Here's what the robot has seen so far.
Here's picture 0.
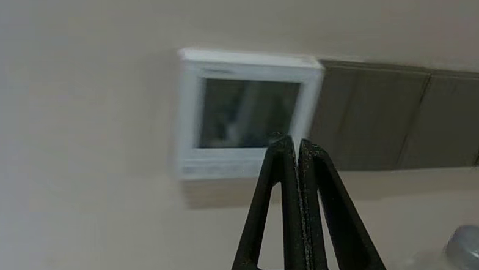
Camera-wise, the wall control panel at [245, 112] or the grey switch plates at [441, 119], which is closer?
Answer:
the wall control panel
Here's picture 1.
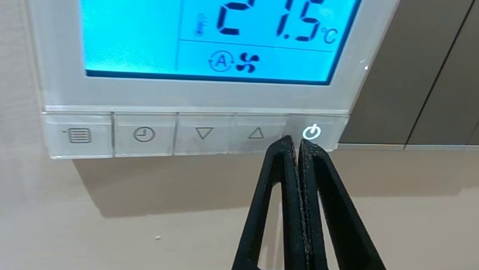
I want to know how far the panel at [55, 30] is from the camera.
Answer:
~9.2 cm
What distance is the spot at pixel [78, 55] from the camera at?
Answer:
~9.7 cm
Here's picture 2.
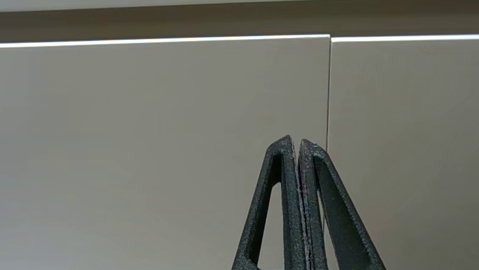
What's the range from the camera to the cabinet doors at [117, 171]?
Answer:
~38.1 cm
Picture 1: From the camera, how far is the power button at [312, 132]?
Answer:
~13.0 cm
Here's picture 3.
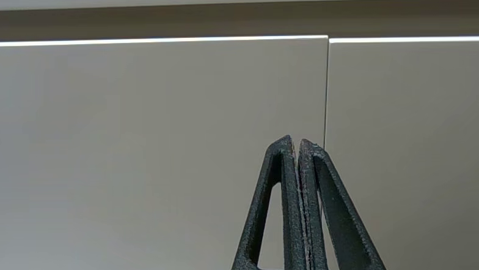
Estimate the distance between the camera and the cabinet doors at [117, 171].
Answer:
~38.0 cm
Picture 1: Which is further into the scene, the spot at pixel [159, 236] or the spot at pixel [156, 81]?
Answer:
the spot at pixel [159, 236]
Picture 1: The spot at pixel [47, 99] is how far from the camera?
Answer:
~10.1 cm
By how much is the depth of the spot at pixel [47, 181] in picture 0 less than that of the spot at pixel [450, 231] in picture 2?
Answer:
10.5 cm
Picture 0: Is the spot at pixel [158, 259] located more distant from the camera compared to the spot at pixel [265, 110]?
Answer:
yes
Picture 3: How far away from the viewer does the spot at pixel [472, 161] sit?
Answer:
~31.3 cm
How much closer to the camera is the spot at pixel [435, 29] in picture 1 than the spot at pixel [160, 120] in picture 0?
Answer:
14.2 cm
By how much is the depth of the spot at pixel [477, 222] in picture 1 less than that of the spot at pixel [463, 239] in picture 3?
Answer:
14.0 cm
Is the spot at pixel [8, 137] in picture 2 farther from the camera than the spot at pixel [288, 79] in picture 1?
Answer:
yes
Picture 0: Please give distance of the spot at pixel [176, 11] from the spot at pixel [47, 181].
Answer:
~14.1 cm
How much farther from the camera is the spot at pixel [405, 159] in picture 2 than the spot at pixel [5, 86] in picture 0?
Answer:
8.8 cm
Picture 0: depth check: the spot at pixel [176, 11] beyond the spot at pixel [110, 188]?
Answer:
no
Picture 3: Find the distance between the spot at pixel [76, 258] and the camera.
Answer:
~50.9 cm
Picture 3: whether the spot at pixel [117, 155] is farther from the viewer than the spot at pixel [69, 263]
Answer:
no
